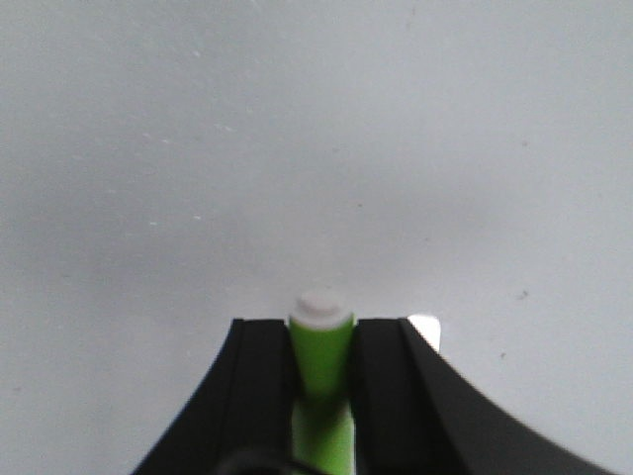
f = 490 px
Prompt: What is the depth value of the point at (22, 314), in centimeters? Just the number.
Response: 16.1

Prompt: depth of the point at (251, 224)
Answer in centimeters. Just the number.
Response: 15.9

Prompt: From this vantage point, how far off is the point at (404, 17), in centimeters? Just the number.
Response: 15.1

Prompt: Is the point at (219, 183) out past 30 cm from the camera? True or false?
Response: false

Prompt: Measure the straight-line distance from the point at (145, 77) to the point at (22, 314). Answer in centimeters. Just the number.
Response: 8.7

